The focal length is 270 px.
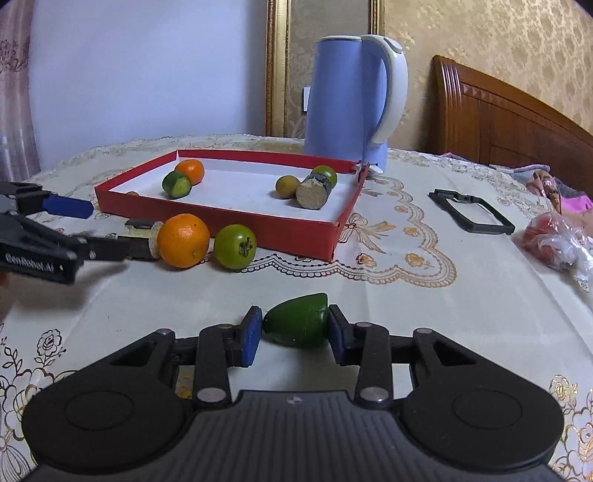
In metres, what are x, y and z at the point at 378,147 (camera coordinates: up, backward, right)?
(0.157, -0.406, 0.137)

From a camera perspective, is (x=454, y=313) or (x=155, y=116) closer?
(x=454, y=313)

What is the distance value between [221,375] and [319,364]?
8.6 centimetres

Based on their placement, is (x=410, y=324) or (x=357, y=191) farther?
(x=357, y=191)

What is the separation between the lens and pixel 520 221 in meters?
0.320

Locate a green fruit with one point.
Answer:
(326,173)

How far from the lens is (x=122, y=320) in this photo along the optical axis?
163mm

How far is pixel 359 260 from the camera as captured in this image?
0.761ft

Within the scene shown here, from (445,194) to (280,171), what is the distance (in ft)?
0.820

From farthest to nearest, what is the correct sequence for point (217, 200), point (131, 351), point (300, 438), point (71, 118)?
point (71, 118)
point (217, 200)
point (131, 351)
point (300, 438)

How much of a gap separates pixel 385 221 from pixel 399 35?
3.168 feet

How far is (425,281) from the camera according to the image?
0.682 feet

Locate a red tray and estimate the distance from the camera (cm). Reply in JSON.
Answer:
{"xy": [297, 237], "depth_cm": 22.2}

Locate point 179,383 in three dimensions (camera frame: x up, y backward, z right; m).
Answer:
(-0.070, -0.122, -0.058)

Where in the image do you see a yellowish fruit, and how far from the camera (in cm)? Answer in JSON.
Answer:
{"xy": [287, 186], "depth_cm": 32.1}

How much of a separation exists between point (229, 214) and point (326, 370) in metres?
0.147

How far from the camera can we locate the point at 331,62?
354 millimetres

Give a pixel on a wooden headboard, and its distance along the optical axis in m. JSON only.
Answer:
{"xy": [500, 119], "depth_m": 0.842}

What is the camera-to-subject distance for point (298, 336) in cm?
13.0

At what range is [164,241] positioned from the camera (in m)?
0.196

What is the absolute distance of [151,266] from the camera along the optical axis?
217 millimetres

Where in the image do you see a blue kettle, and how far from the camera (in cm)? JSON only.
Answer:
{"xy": [352, 100], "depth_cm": 37.0}
